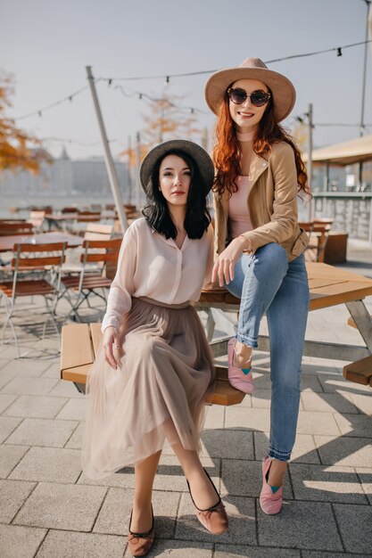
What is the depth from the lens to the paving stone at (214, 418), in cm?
332.6
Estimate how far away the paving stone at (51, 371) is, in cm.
416.4
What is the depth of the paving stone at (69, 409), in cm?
339.6
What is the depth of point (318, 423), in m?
3.223
